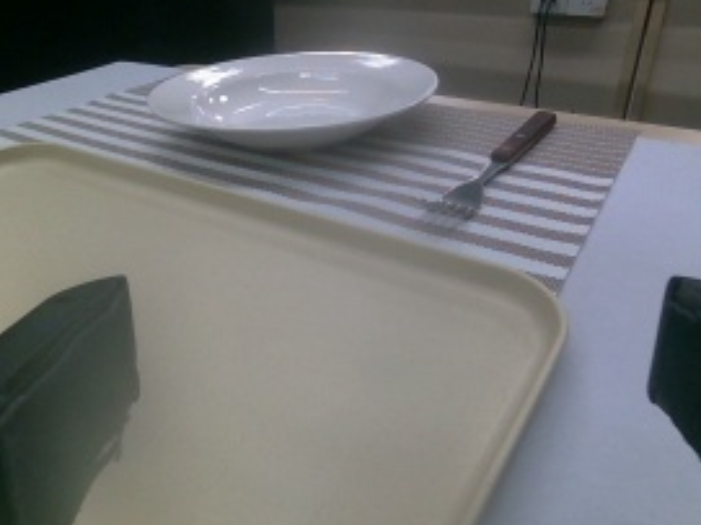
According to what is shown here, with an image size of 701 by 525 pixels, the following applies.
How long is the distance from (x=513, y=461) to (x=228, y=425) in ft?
0.291

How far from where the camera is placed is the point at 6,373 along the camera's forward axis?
61 mm

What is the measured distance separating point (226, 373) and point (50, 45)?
916mm

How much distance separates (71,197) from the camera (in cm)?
33.0

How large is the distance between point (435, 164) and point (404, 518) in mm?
254

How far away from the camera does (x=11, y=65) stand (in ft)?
2.792

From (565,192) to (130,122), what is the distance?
0.342 m

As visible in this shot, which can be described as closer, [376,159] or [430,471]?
[430,471]

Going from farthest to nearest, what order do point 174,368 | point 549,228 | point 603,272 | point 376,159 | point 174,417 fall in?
1. point 376,159
2. point 549,228
3. point 603,272
4. point 174,368
5. point 174,417

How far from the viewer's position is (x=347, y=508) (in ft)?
0.499

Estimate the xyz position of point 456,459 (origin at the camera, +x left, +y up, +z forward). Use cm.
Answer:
(-3.1, -5.7, 16.4)

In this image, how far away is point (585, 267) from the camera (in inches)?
10.09

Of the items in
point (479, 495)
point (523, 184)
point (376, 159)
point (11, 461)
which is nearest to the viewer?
point (11, 461)

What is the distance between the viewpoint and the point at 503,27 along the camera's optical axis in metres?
1.423

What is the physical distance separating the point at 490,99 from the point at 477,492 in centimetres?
149.7

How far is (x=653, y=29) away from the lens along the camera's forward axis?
129.6 centimetres

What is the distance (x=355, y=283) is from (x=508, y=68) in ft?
4.537

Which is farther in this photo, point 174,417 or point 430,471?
point 174,417

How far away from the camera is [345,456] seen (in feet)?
0.549

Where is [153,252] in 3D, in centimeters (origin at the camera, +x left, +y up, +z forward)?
(9.6, 0.5, 27.4)

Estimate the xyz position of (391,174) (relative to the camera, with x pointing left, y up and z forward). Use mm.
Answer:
(-26, 55, 351)

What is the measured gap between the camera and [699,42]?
1267mm

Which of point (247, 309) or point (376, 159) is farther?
point (376, 159)
